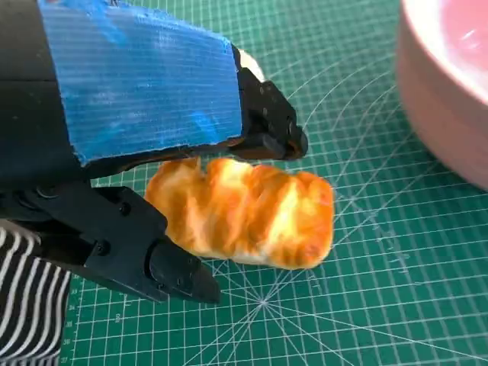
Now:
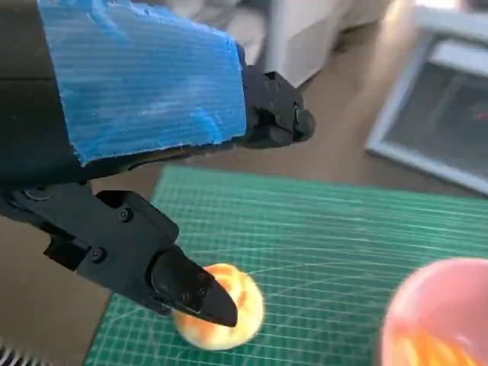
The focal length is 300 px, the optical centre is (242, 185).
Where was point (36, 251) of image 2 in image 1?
hidden
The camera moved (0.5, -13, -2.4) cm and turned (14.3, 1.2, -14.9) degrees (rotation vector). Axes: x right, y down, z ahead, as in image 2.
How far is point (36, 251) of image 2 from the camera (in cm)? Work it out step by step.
In image 1: hidden, so can't triangulate
Estimated depth ~ 90.6 cm
